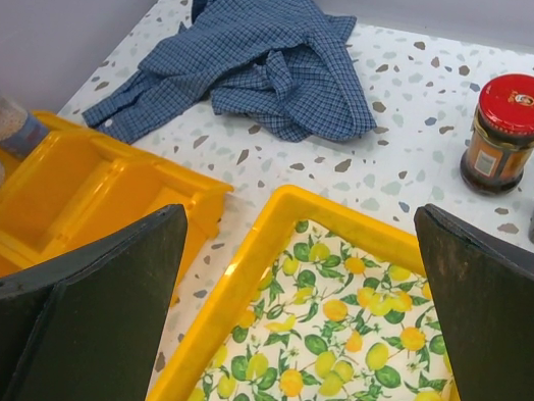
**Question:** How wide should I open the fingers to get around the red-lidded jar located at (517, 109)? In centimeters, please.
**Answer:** 5.8 cm

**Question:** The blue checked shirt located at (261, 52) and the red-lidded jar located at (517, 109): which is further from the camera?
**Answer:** the blue checked shirt

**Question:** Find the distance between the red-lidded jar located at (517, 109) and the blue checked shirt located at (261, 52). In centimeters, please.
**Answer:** 32.7 cm

